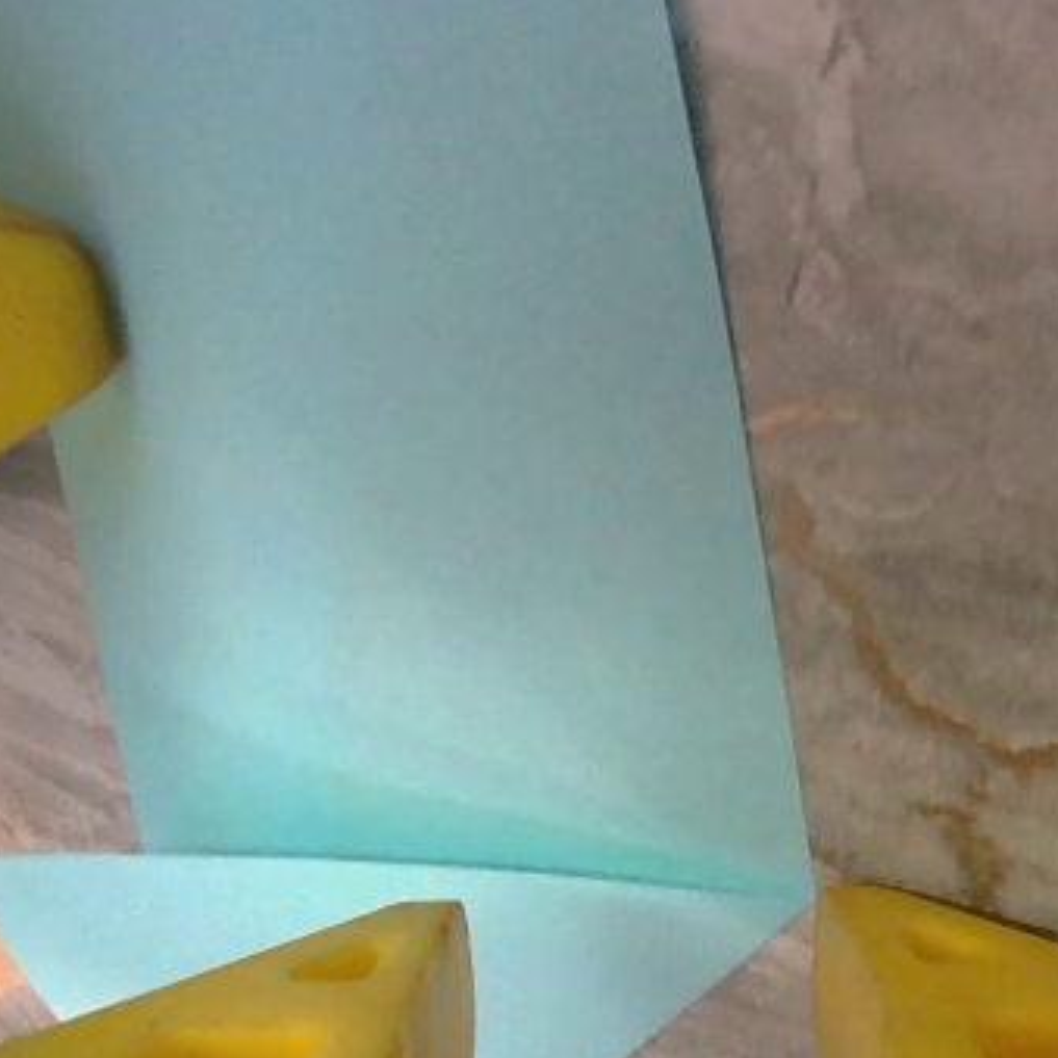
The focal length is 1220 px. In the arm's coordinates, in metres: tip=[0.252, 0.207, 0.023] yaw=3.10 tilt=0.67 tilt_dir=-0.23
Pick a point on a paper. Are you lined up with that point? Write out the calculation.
Paper: at (304, 23)
Going straight down, the gripper lands at: (716, 889)
Error right in the picture ≈ -0.039 m
Error up in the picture ≈ 0.068 m
Picture right, in the arm's axes = (cos(yaw), sin(yaw)) = (cos(3.10), sin(3.10)) = (-0.999, 0.042)
Picture up, in the arm's axes = (-sin(yaw), cos(yaw)) = (-0.042, -0.999)
Move = error right × picture right + error up × picture up = -0.039 × (-0.999, 0.042) + 0.068 × (-0.042, -0.999) = (0.036, -0.070) m
Goal = tip + move = (0.252, 0.207) + (0.036, -0.070) = (0.288, 0.137) m
Distance to move = √(0.036² + (-0.070)²) = 0.079 m
Lined up (within 0.02 m)? 0.079 ≥ 0.02, so no
